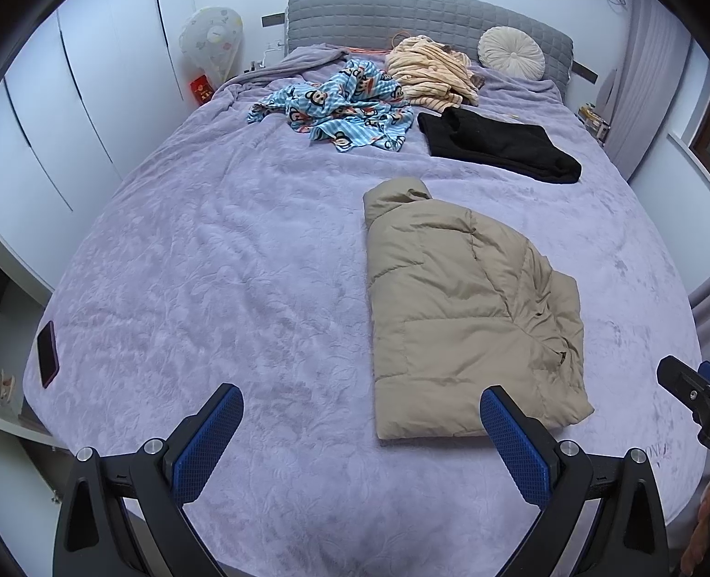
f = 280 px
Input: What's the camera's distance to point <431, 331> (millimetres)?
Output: Roughly 292 mm from the viewpoint.
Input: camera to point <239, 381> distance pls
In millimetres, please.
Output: Around 342 mm.
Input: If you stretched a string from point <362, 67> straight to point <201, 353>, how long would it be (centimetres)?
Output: approx 83.3 cm
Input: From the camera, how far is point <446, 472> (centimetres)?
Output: Point <446, 472> sits about 27.7 cm away.
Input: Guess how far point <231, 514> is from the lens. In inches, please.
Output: Looks like 9.3 in.
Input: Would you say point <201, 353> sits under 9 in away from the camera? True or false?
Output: false
